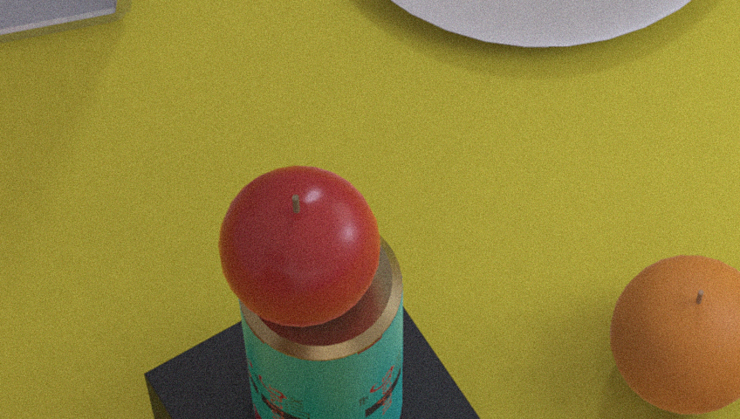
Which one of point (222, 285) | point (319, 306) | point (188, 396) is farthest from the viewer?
point (222, 285)

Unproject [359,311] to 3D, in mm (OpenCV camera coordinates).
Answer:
(-4, 40, 920)

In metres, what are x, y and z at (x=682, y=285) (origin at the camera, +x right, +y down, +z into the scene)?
(0.145, 0.035, 1.077)

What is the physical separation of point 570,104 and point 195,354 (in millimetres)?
270

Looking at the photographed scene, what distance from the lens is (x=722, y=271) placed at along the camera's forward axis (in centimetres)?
108.6

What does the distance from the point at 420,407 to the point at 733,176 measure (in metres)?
0.24

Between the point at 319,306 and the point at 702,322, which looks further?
the point at 702,322

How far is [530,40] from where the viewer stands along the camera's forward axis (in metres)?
1.21

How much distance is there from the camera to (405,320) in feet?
3.46

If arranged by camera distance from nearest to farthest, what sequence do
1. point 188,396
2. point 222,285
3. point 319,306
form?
point 319,306 < point 188,396 < point 222,285

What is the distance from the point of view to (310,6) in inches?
48.62

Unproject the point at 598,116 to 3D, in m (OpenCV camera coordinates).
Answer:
(0.118, -0.048, 1.201)

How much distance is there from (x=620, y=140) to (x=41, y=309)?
0.31m

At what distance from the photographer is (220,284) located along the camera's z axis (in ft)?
3.80

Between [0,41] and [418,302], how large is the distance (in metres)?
0.27

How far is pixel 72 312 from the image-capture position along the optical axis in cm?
115.0

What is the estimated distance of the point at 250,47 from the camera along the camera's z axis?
122.3 centimetres

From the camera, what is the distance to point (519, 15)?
121.7 cm

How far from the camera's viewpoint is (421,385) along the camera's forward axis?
1.04 meters

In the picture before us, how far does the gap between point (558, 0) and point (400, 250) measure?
16.6 centimetres

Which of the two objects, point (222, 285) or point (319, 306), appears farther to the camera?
point (222, 285)

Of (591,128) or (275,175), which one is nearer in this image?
(275,175)
